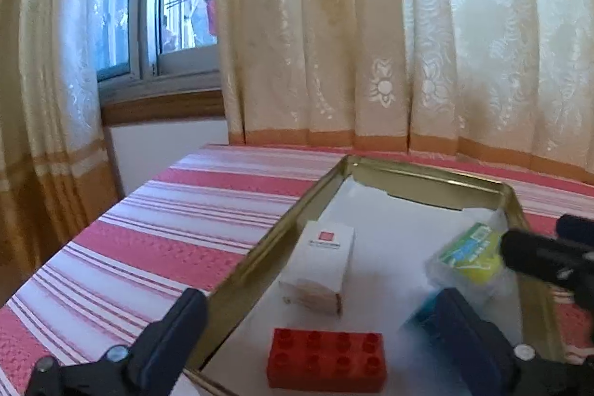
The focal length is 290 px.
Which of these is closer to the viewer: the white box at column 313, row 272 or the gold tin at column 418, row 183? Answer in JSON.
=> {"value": "white box"}
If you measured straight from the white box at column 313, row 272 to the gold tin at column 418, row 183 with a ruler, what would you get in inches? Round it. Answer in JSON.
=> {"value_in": 7}
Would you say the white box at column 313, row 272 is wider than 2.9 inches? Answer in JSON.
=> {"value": false}
